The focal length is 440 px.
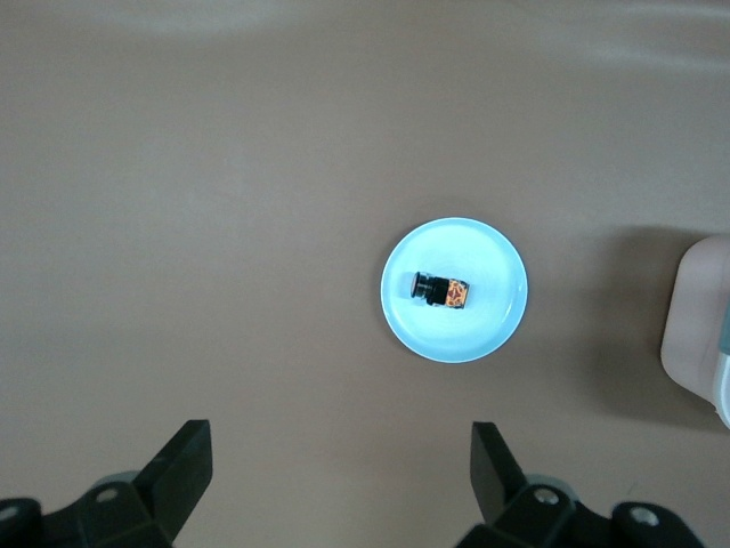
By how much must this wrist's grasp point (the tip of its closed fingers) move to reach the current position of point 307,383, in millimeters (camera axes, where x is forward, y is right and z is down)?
(429, -72, 77)

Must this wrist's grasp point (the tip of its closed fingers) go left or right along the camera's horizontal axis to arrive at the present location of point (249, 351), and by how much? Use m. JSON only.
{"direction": "left", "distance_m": 0.149}

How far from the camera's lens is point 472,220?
550 millimetres

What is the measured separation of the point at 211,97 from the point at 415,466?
0.56 m

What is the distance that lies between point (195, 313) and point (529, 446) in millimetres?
483

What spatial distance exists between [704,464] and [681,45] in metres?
0.54

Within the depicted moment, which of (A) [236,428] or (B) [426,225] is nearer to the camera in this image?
(B) [426,225]

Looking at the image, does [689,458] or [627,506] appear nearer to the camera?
[627,506]

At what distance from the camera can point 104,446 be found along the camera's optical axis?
607 mm

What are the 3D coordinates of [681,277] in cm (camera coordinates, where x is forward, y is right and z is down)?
(54.2, 38.7, -0.1)

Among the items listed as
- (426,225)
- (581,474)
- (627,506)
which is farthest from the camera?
(581,474)

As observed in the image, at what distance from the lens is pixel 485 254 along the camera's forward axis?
0.56m

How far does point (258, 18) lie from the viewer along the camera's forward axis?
55.6 centimetres

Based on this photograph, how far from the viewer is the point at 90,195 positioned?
579 mm

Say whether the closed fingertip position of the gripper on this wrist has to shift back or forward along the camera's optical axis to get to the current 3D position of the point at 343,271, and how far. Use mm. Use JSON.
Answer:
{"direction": "forward", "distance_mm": 415}

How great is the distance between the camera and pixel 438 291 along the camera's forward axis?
54.7 centimetres

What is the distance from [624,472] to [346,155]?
22.13 inches

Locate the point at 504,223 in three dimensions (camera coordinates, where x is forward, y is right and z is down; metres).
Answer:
(0.569, 0.175, -0.072)

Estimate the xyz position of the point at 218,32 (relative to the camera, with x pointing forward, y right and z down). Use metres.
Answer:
(0.558, -0.191, -0.314)

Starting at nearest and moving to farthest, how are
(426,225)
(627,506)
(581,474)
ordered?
(627,506)
(426,225)
(581,474)

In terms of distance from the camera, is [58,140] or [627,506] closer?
[627,506]

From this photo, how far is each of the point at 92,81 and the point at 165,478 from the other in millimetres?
624

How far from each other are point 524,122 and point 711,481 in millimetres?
539

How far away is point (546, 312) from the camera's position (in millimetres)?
577

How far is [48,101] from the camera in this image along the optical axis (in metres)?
0.57

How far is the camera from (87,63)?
1.855ft

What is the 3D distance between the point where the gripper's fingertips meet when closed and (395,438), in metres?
0.46
